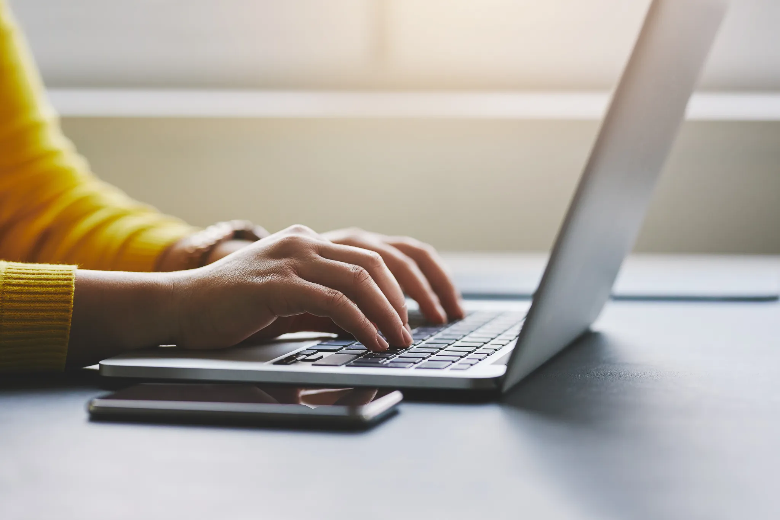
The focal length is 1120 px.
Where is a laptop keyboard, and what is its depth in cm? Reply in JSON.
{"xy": [426, 347], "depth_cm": 61.9}
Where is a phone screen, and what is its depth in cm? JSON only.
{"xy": [246, 394], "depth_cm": 52.6}
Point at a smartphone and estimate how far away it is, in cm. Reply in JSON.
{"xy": [246, 404], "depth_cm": 50.7}
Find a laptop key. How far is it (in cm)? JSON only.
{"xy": [335, 360], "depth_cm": 57.3}
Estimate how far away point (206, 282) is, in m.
0.609
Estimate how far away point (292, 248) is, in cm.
60.9
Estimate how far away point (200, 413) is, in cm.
50.4
